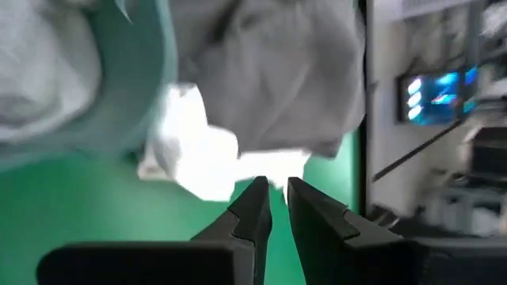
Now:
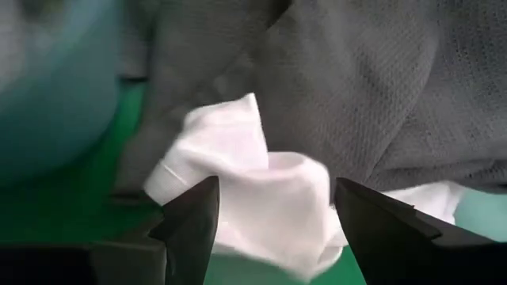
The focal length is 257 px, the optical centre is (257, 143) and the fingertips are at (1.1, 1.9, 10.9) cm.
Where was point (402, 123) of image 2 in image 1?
[278, 116]
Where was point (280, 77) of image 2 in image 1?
[213, 83]
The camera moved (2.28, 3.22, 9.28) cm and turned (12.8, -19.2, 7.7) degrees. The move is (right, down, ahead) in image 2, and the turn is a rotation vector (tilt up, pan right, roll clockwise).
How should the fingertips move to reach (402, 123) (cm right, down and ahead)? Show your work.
In image 1: (278, 116)
Lens distortion: small
Without the rotation = (278, 116) rotated by (-12.8, 19.2, -7.7) degrees = (371, 165)
Disparity in y = 165 - 123 = 42 px
Pixels from centre = 165 - 143 = 22 px
Depth = (focal length * move down - pixels from centre * move ahead) / disparity = (257 * 3.22 - 22 * 9.28) / 42 = (827.54 - 204.16) / 42 = 623.38 / 42 = 14.8 cm
Right of the camera = (x - centre x) * depth / focal length = (402 - 257) * 14.8 / 257 = 8.4 cm
Down from the camera = (y - centre y) * depth / focal length = (123 - 143) * 14.8 / 257 = -1.2 cm
Offset = (right, down, depth) - fingertips = (8.4, -1.2, 14.8) - (1.1, 1.9, 10.9) = (7.3, -3.1, 3.9) cm
Between the fingers? no
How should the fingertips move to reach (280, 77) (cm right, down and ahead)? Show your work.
In image 1: (213, 83)
Lens distortion: small
Without the rotation = (213, 83) rotated by (-12.8, 19.2, -7.7) degrees = (296, 142)
Disparity in y = 142 - 77 = 65 px
Pixels from centre = 142 - 143 = -1 px
Depth = (focal length * move down - pixels from centre * move ahead) / disparity = (257 * 3.22 - (-1) * 9.28) / 65 = (827.54 - (-9.28)) / 65 = 836.82 / 65 = 12.9 cm
Right of the camera = (x - centre x) * depth / focal length = (280 - 257) * 12.9 / 257 = 1.2 cm
Down from the camera = (y - centre y) * depth / focal length = (77 - 143) * 12.9 / 257 = -3.3 cm
Offset = (right, down, depth) - fingertips = (1.2, -3.3, 12.9) - (1.1, 1.9, 10.9) = (0.1, -5.2, 2.0) cm
Between the fingers? no
